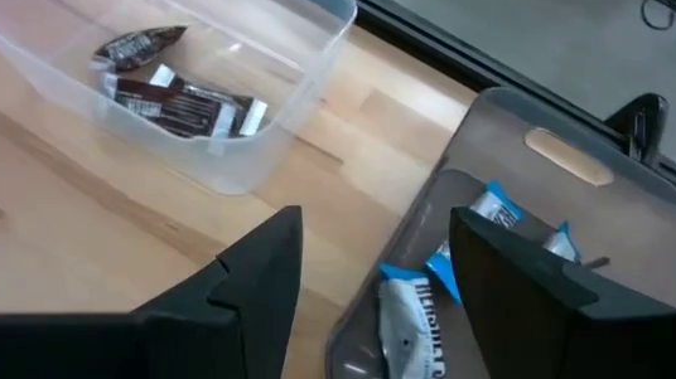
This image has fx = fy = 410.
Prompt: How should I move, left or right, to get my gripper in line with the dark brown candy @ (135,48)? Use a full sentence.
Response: Aligning the TCP with the dark brown candy @ (135,48) requires a shift to the left.

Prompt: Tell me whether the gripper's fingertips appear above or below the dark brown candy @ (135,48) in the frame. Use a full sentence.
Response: In the frame, the gripper's fingertips are below the dark brown candy @ (135,48).

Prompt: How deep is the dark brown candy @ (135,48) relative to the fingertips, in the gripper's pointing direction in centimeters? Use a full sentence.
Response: Measured along the approach axis, the fingertips are short of the dark brown candy @ (135,48) by 19.2 cm.

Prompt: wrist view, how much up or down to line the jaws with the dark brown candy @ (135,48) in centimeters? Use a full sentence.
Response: In the eye-in-hand camera, the up/down gap between the gripper's aim and the dark brown candy @ (135,48) is 2.9 cm up.

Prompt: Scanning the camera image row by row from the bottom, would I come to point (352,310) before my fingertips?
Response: Yes.

